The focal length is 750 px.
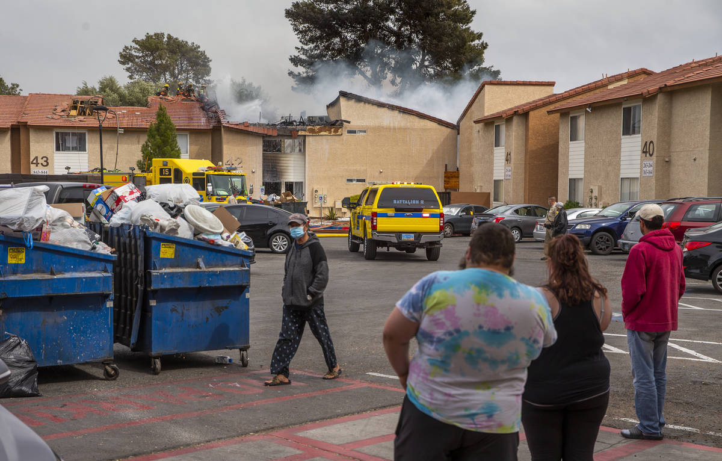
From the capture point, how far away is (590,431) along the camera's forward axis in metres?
4.03

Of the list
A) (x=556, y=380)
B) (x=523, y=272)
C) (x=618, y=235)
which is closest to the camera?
(x=556, y=380)

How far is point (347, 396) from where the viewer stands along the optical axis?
23.7ft

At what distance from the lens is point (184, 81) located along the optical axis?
262 ft

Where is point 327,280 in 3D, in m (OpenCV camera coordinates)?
(-0.36, 0.53, 7.88)

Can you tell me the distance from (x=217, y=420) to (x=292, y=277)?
1924 millimetres

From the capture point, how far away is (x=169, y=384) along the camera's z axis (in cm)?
776

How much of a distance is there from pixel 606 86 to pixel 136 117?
27.1 meters

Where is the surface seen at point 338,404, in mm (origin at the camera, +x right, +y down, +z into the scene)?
(-208, 1601, 6941)

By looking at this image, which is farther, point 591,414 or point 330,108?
point 330,108

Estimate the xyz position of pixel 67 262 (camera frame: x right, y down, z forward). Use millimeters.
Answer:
(-2970, 320, 7621)

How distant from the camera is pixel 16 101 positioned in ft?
153

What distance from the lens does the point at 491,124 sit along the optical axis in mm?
42000

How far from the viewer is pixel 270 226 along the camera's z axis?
23.0 meters

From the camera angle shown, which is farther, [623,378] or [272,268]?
[272,268]

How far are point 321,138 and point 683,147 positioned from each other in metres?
22.8

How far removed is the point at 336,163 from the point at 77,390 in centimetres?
3923

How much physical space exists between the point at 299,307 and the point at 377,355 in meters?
1.84

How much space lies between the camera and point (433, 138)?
1860 inches

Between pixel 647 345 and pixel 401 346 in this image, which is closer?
pixel 401 346

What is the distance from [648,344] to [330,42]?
187 feet

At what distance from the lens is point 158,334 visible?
26.6 ft

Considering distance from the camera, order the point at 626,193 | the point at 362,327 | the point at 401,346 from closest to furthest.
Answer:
1. the point at 401,346
2. the point at 362,327
3. the point at 626,193
